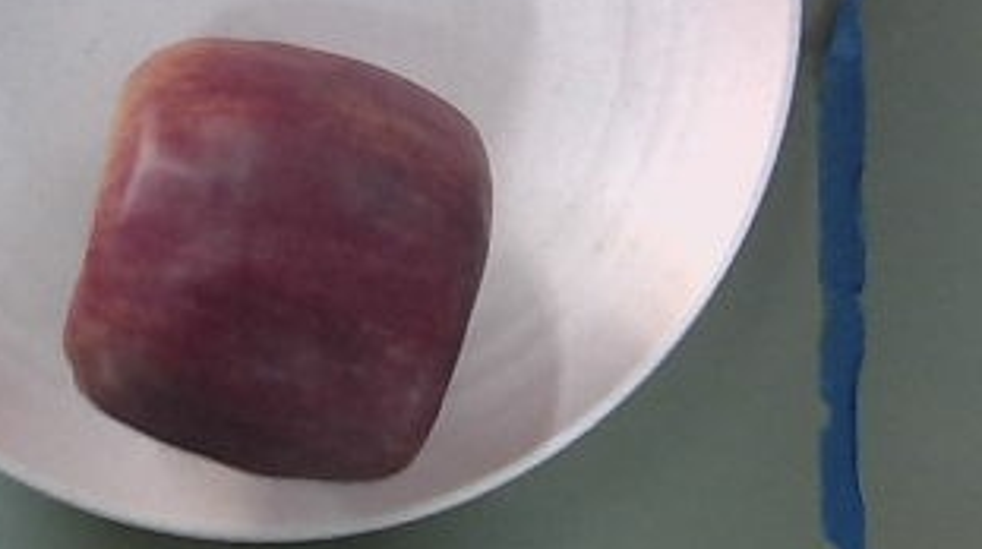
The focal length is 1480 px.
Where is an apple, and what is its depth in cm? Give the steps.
Position in the image: (292, 222)
Edges: (234, 465), (332, 53)
Size in the image = √((332 − 234)² + (465 − 53)²) = 423 px
Actual size ≈ 7.1 cm
Depth = focal length × actual size ÷ size in the image = 1480 × 7.1 ÷ 423 = 24.8 cm
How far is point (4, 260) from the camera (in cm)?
29.7
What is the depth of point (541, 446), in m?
0.290
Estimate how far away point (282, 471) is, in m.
0.250
